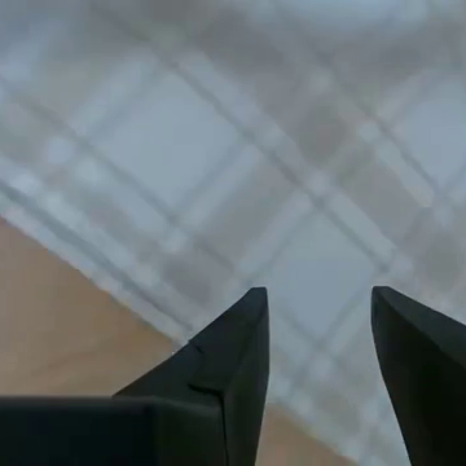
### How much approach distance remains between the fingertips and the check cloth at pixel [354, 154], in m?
That'd be 0.072 m.

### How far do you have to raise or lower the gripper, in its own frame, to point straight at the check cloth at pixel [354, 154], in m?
Move 0.029 m up.

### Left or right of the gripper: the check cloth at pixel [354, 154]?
Confirmed: right.

